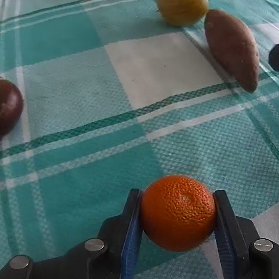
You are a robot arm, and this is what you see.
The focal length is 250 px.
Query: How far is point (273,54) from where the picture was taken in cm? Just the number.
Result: 13.9
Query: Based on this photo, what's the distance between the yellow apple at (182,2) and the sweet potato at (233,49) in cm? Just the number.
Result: 6.8
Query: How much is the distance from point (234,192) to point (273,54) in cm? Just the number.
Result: 9.1
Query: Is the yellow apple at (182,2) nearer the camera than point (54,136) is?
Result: no
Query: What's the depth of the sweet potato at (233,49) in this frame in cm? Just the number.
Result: 18.2
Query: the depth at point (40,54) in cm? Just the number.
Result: 20.4
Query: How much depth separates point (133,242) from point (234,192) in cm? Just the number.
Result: 5.3
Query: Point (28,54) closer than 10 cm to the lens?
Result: no
